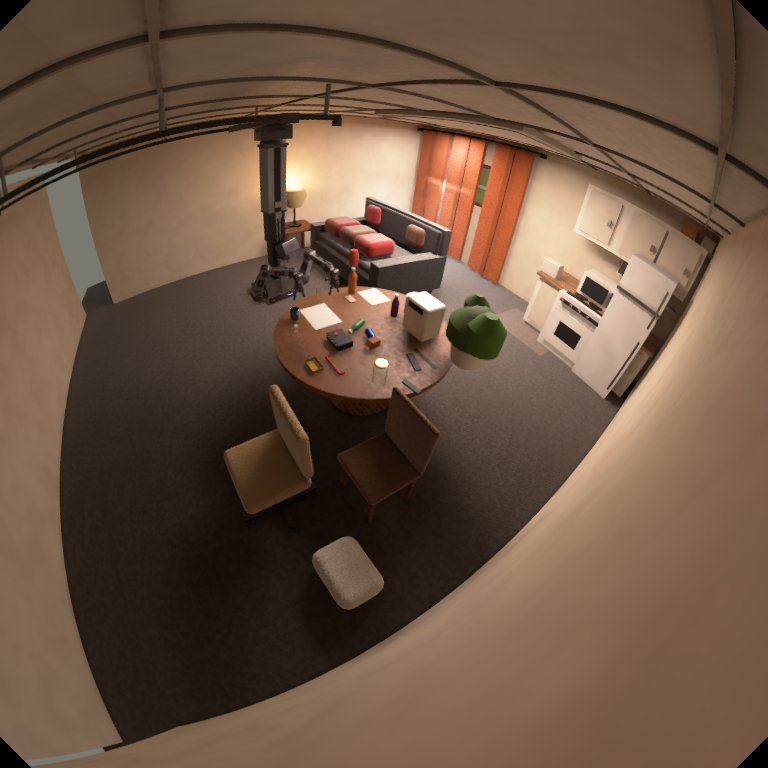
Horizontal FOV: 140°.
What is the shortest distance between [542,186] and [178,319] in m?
5.940

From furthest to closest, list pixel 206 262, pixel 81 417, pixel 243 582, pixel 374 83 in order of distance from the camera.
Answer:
pixel 206 262, pixel 81 417, pixel 243 582, pixel 374 83

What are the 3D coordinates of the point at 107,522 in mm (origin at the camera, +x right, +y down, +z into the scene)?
(-2375, 1190, 1766)

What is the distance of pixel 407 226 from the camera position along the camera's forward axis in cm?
442.2

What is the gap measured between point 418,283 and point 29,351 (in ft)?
16.711

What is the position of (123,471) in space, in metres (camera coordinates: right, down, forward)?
(-2.417, 0.812, 2.132)

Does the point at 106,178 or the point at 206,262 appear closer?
the point at 106,178

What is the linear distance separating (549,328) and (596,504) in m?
3.738

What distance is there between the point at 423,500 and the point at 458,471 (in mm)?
438

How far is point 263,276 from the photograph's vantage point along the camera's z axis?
2143 mm

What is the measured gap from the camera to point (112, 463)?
215.2cm

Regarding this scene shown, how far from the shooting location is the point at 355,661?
52.14 inches

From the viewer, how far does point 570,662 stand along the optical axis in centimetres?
22.0

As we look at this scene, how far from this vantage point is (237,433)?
2.645 m

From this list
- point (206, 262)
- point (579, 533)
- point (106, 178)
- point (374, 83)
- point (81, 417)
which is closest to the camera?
point (579, 533)

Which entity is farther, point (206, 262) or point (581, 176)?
point (206, 262)

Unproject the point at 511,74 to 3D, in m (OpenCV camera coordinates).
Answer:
(0.442, -1.073, 0.643)

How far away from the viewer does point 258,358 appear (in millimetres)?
3364

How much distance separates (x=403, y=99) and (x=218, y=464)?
3.424 meters

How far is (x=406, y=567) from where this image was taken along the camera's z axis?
2010mm

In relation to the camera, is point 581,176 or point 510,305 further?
point 510,305

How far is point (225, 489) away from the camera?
2.250 m

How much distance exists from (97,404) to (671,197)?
657.6cm
